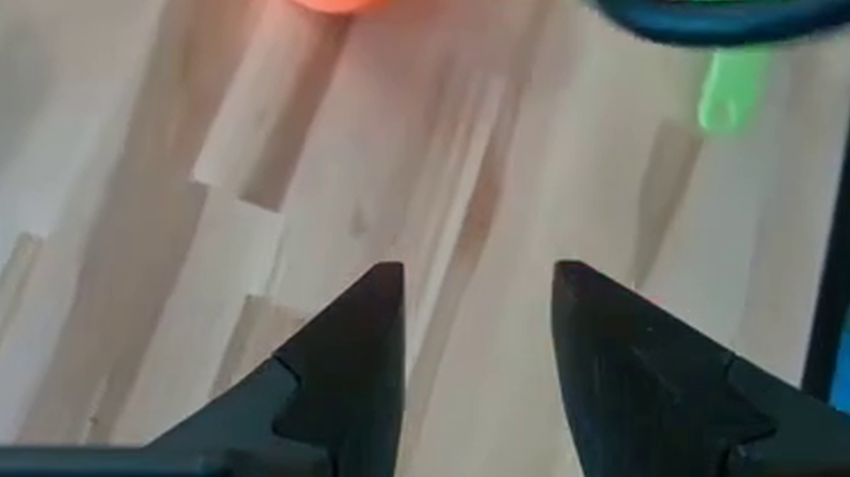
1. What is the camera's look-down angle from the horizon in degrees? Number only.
71
